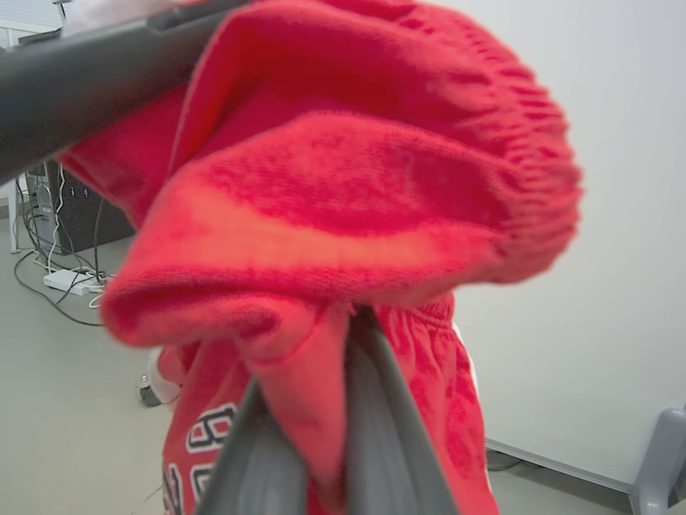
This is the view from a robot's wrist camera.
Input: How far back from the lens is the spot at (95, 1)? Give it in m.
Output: 0.07
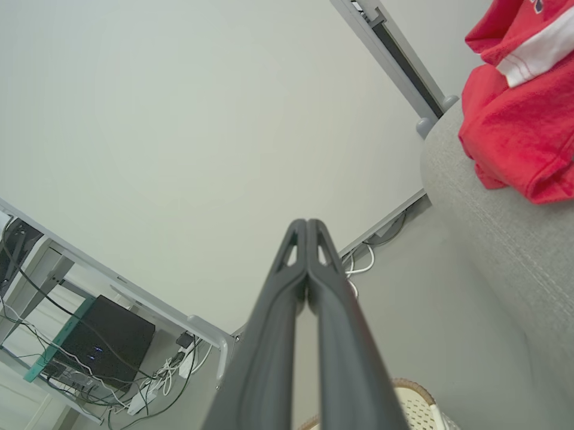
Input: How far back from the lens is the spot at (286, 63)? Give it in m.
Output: 0.65
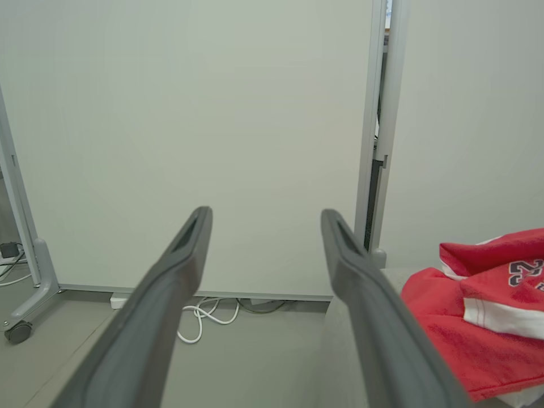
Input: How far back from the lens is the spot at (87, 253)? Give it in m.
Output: 0.85
